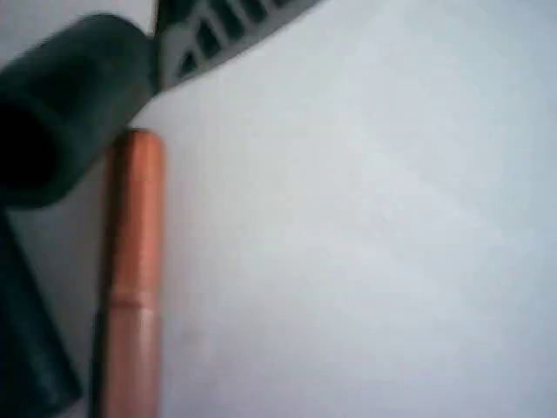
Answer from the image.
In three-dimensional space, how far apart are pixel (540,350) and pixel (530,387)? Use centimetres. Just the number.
1.7
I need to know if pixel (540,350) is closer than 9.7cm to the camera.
No
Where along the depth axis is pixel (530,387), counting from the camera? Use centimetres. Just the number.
16.5
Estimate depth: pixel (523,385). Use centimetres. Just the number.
16.5
